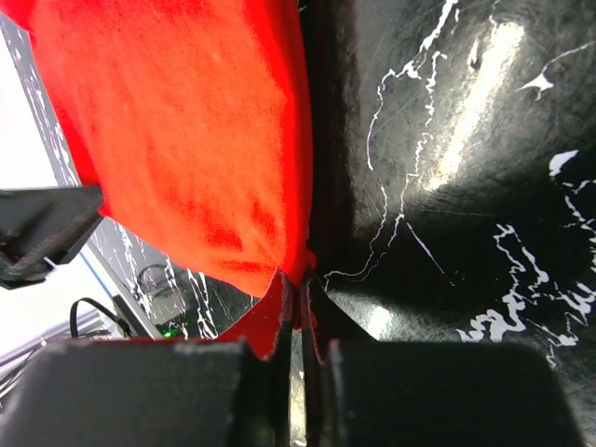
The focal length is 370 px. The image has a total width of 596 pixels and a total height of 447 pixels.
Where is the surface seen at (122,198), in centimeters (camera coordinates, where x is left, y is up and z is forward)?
(12.2, 1.9, 24.6)

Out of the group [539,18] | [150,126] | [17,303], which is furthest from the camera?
[17,303]

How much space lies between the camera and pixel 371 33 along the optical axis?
0.299 feet

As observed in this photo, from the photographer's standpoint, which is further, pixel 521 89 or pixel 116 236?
pixel 116 236

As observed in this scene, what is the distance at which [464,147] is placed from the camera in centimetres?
8.6

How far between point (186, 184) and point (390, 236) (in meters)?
0.11

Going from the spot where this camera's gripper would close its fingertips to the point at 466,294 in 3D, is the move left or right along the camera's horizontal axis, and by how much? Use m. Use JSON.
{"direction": "right", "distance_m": 0.048}

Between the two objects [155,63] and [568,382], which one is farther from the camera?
[155,63]

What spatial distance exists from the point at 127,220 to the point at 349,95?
0.21m

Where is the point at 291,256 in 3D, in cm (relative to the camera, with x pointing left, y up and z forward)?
(0.4, -1.0, 13.2)

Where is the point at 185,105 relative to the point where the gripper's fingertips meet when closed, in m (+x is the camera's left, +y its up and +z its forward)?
(0.046, 0.070, 0.000)

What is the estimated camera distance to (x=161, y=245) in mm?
229

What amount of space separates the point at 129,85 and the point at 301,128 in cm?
11.3

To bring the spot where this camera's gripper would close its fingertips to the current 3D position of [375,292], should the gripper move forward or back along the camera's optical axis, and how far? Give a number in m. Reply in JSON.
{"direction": "back", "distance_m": 0.022}

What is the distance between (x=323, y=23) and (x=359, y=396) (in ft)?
0.33

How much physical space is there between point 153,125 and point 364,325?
0.14 m

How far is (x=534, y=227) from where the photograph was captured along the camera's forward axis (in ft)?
0.27

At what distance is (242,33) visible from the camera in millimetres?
109

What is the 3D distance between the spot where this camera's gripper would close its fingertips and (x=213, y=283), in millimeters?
101

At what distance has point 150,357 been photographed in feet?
0.11

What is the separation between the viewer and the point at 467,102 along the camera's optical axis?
81 mm

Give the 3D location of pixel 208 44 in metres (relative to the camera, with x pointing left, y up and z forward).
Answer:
(0.032, 0.063, 0.124)

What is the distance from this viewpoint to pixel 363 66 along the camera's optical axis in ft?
0.32

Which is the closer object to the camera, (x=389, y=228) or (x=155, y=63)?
(x=389, y=228)

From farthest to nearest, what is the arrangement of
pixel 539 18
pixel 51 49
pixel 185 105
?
pixel 51 49, pixel 185 105, pixel 539 18

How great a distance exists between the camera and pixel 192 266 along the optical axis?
21.0cm

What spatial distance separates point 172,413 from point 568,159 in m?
0.08
